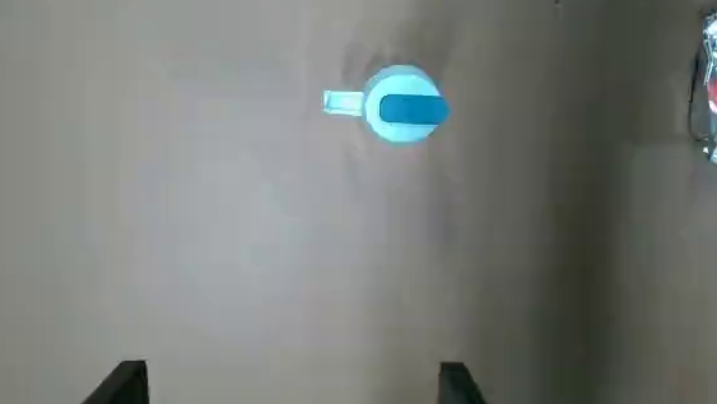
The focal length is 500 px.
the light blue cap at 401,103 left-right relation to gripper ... Right.
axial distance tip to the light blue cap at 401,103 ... 0.246 meters.
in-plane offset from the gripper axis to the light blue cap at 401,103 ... 0.065 meters to the right; 0.103 meters up.
